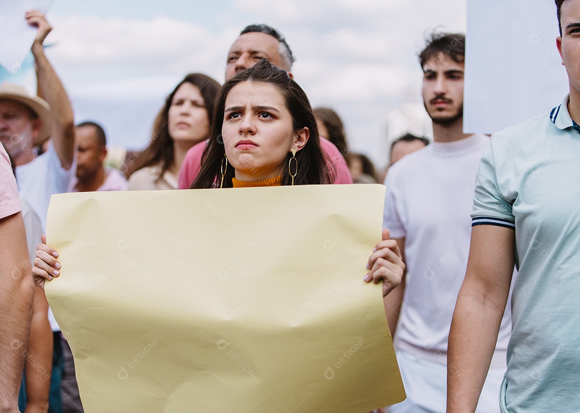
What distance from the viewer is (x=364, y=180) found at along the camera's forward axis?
6137 millimetres

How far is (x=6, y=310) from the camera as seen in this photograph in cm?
199

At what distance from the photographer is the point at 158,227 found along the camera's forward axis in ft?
6.73

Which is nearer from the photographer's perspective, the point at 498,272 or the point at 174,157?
the point at 498,272

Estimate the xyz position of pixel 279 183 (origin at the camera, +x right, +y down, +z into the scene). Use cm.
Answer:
(-4, -9, 232)

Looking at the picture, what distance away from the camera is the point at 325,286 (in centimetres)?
193

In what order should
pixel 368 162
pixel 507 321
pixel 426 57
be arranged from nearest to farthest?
pixel 507 321 → pixel 426 57 → pixel 368 162

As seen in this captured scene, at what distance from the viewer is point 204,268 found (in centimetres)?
198

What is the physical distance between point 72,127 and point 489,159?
2577mm

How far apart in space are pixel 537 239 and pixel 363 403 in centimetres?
74

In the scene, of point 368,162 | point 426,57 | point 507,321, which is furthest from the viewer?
point 368,162

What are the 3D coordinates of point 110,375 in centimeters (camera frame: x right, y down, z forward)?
(-58, 54, 195)

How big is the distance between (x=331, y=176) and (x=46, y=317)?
4.98ft

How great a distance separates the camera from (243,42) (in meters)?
3.03

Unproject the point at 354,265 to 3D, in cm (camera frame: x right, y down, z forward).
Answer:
(21, 19, 195)

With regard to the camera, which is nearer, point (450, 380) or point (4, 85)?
point (450, 380)

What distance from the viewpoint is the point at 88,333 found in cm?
197

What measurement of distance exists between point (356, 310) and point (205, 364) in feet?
1.65

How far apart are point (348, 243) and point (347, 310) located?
218 millimetres

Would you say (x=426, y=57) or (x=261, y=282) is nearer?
(x=261, y=282)

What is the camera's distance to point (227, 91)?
2.44 meters

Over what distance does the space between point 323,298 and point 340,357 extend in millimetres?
188

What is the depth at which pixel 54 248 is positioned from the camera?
207 centimetres
